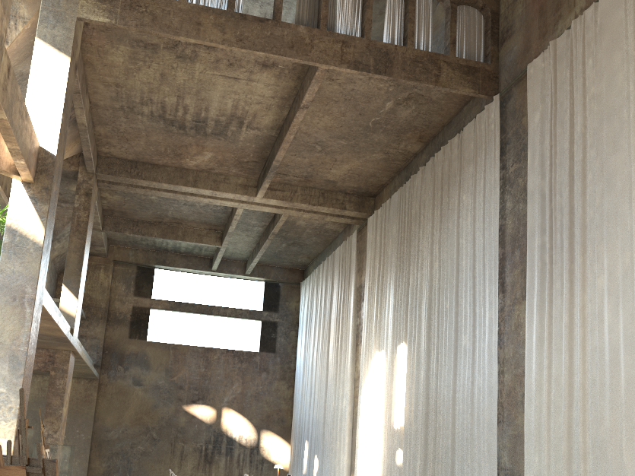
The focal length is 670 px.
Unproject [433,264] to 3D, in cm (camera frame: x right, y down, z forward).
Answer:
(261, 60, 1516)

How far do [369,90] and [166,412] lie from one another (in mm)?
16874

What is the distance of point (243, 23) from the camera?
41.7 ft

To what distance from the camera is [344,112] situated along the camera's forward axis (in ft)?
51.8

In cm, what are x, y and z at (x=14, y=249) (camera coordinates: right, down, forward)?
(-483, 17, 1052)

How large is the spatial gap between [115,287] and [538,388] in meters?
20.5

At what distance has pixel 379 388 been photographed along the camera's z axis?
17.3 metres

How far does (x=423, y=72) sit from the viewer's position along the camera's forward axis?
44.0ft

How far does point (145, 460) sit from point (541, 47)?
20.8 meters

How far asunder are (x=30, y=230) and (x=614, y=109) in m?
8.96

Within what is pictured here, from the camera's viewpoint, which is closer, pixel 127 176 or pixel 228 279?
pixel 127 176

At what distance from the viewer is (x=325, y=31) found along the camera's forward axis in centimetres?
1310

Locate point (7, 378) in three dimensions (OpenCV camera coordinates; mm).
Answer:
(-4769, 2142, 9936)

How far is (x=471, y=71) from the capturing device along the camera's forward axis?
1370 cm

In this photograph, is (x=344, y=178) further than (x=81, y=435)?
No

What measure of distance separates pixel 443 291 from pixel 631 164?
581 centimetres

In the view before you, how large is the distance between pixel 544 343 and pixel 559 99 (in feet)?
12.9

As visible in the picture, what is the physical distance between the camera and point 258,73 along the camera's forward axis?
47.2ft

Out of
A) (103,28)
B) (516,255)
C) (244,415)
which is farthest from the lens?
(244,415)

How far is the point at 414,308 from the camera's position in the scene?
15.7 meters

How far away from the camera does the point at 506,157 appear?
12981 millimetres

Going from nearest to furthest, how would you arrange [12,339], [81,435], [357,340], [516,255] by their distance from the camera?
[12,339], [516,255], [357,340], [81,435]

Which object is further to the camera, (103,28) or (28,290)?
(103,28)
